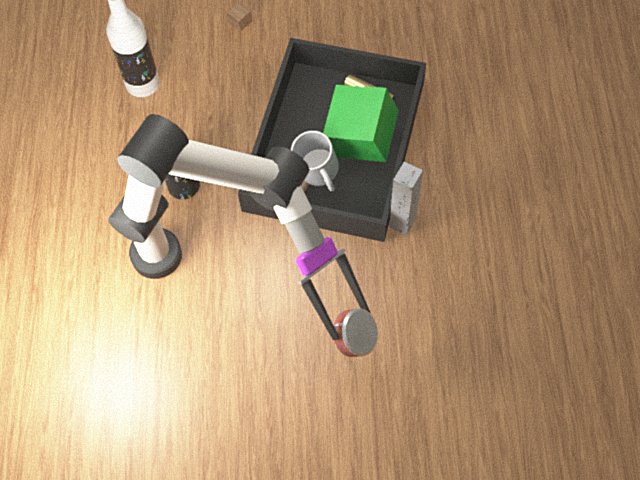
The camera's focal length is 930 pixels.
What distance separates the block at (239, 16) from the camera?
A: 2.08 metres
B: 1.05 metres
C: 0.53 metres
A: 2.08 metres
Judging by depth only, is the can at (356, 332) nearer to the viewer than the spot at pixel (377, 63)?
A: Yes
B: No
A: Yes
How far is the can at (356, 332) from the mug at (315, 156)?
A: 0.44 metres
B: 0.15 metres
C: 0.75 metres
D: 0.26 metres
A: 0.44 metres
